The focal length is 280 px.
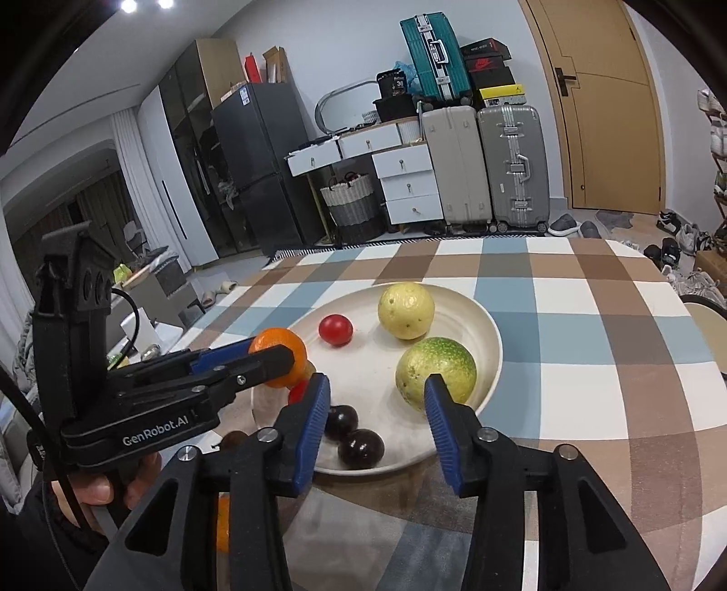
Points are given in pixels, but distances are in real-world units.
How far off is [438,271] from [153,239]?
14.073ft

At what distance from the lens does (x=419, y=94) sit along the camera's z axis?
5.213ft

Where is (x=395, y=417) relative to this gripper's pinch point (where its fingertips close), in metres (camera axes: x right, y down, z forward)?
(0.013, 0.038, 0.063)

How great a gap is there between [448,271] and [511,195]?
5.671ft

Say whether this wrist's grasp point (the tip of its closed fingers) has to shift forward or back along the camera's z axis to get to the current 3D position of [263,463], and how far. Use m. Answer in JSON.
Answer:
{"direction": "back", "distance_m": 0.063}

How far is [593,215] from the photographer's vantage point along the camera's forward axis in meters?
1.85

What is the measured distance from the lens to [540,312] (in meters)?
0.24

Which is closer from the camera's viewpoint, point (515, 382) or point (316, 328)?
point (515, 382)

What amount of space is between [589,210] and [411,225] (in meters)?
1.80

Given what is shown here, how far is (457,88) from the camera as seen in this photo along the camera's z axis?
55.92 inches

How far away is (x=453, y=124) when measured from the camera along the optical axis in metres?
1.52

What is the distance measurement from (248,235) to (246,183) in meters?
0.78

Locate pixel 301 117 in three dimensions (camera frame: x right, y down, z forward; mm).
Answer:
(-805, -2101, 2348)

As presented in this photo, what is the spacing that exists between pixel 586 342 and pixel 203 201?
13.567ft

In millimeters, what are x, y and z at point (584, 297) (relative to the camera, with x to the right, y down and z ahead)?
(224, -18, 239)

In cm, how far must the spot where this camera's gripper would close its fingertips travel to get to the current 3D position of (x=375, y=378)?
10.2

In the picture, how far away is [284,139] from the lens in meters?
2.25

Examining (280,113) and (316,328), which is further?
(280,113)

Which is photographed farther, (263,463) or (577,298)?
(577,298)

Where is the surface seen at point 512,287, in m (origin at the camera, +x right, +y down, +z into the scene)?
(0.153, -0.030, 0.288)

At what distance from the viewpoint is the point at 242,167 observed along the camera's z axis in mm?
2389

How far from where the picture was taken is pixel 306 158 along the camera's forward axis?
6.991 feet

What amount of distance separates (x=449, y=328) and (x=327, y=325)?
115 mm

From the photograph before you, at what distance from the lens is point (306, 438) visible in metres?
0.08

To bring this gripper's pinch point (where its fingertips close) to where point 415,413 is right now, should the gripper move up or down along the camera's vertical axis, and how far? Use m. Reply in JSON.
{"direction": "down", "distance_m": 0.035}

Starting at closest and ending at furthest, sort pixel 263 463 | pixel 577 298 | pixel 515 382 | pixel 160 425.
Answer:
pixel 263 463 < pixel 160 425 < pixel 515 382 < pixel 577 298

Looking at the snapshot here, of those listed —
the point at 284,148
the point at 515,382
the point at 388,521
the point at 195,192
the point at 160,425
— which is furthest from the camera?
the point at 195,192
